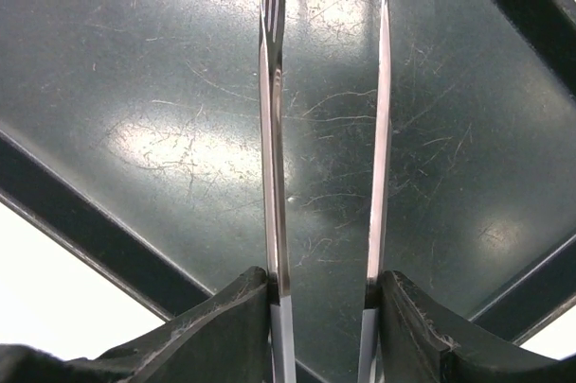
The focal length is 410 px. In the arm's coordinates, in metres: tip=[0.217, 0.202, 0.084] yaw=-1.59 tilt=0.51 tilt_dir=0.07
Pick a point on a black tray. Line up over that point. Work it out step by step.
Black tray: at (96, 108)
Where the gripper would land: (332, 208)
Offset right in the image ~ -0.120 m
Offset up in the image ~ 0.053 m
Image right, in the arm's axes = (cos(yaw), sin(yaw)) = (cos(-1.59), sin(-1.59)) = (-0.019, -1.000)
Image up, in the arm's axes = (-sin(yaw), cos(yaw)) = (1.000, -0.019)
Move = offset right * image right + offset up * image up = -0.120 * (-0.019, -1.000) + 0.053 * (1.000, -0.019) = (0.055, 0.119) m
Goal = tip + move = (0.217, 0.202) + (0.055, 0.119) = (0.272, 0.321) m
Distance to move = sqrt(0.055**2 + 0.119**2) = 0.131 m
Lined up before moving (within 0.02 m)? 0.131 >= 0.02, so no
